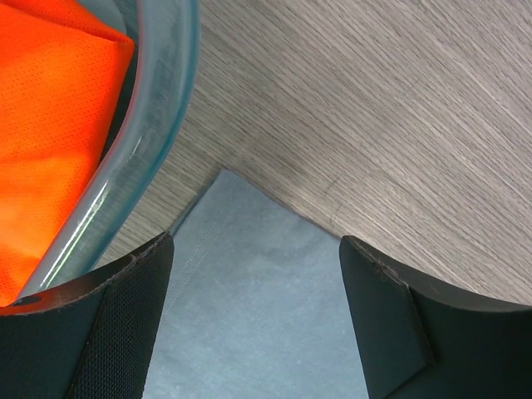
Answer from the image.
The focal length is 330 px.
**In the direction the gripper is pointing, how far off is the orange cloth seen at (65,61)?**
0.036 metres

**In order to align with the orange cloth seen at (65,61), should the arm translate left or right?**
left

**Say the depth of the blue fabric seen at (255,327).**
0.211 metres

**Relative to the gripper, how far over to the left or right is the blue fabric seen at (255,327)?**
left by 0.004 metres

